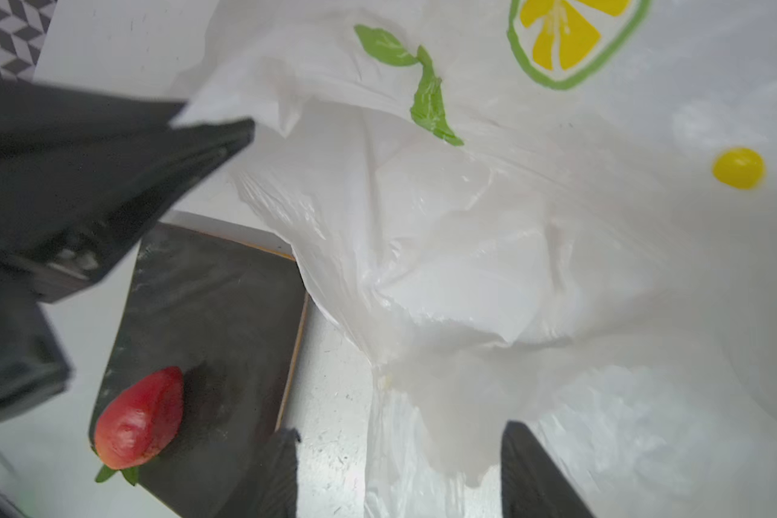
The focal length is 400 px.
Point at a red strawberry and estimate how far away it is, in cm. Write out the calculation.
Position in the image: (140, 421)
Edge pixels: (123, 391), (164, 448)
Size in the image = sqrt((164 - 123)^2 + (448 - 391)^2) = 70 px
Physical size: about 5.1 cm
Depth = focal length * physical size / size in the image = 400 * 5.1 / 70 = 29.1 cm
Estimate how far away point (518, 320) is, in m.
0.255
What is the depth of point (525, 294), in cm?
25.6
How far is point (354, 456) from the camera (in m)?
0.281
